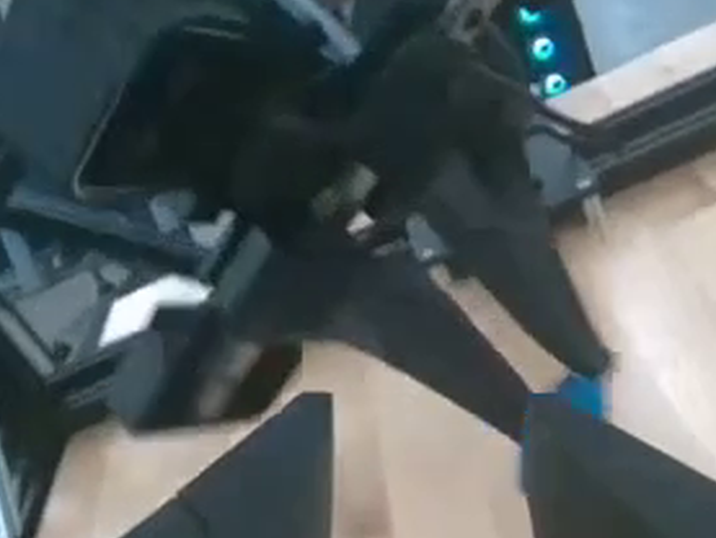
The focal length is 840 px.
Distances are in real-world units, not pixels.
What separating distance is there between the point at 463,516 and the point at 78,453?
1.029 ft

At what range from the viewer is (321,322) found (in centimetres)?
20.6

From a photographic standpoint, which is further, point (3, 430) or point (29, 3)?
point (3, 430)

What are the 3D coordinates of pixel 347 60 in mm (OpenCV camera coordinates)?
(-3, -50, 204)

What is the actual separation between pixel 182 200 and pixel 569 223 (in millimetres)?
373

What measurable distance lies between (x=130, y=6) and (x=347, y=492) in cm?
30.9

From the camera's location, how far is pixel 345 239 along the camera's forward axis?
0.224 metres

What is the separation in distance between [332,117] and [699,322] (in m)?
0.281

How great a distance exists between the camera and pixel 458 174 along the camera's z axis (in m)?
0.193

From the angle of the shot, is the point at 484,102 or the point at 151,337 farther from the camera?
the point at 151,337

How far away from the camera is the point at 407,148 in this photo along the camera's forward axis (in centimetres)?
19.1

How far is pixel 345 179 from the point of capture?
0.724 feet

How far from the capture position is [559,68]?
2.446 meters

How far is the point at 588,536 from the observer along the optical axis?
8.5 cm

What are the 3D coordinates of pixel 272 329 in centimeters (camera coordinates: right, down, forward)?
(-2.1, 1.5, 21.1)

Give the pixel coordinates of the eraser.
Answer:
[577, 389]

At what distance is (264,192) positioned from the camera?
0.214 metres

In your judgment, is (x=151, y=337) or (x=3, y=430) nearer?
(x=151, y=337)
